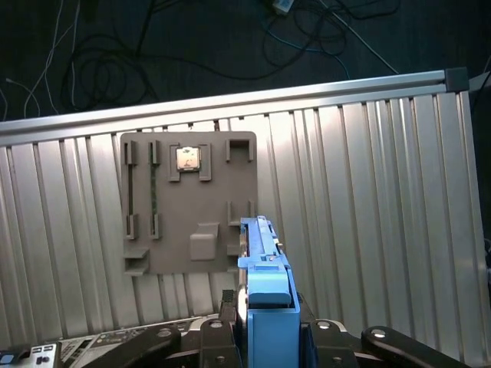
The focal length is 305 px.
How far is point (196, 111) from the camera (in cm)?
47.1
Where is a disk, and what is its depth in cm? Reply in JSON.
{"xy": [265, 264], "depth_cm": 12.4}
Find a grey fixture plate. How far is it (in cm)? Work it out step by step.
Position in the image: (188, 203)
Edge pixels: (187, 131), (191, 273)
Span in the image = √((191 - 187)² + (273 - 131)²) = 142 px
Actual span ≈ 21.9 cm
Depth = focal length × actual span / span in the image = 305 × 21.9 / 142 = 47.0 cm
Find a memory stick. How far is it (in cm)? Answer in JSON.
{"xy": [152, 184], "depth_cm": 45.5}
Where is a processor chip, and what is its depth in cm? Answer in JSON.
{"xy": [187, 158], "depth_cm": 45.2}
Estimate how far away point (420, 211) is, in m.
0.495
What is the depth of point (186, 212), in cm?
46.4
